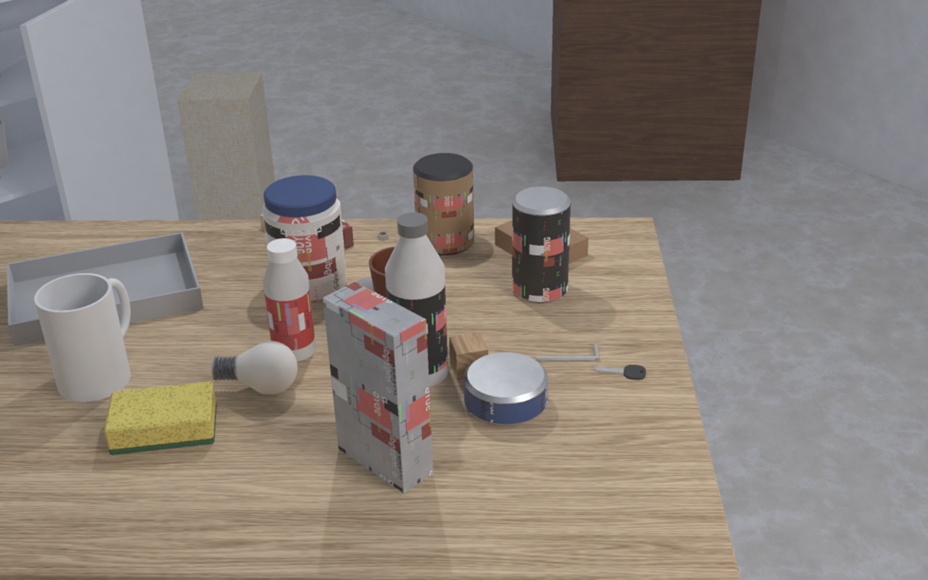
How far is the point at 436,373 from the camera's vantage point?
3.799 ft

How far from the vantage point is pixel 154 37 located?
5.03 m

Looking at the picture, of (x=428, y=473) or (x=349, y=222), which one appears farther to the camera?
(x=349, y=222)

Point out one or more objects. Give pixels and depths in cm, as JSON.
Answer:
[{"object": "box", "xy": [380, 384], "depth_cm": 97.6}, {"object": "sponge", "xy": [161, 418], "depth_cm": 107.5}]

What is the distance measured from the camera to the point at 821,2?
359.4 centimetres

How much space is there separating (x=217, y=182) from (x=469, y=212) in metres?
2.02

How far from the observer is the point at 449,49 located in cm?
480.5

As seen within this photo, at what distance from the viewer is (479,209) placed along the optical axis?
139.11 inches

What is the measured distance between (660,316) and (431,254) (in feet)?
1.02

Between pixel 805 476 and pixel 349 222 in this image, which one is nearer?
pixel 349 222

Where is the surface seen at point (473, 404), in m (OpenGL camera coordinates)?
(0.010, -0.113, -1.103)

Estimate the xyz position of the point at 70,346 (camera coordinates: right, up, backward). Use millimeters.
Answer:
(-393, -56, -1115)

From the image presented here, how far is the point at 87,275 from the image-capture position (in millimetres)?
1155

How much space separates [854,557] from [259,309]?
4.804 ft

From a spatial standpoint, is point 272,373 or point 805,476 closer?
point 272,373

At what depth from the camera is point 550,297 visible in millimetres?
1288

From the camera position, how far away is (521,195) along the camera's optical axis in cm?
126.2

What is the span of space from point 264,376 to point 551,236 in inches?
13.93
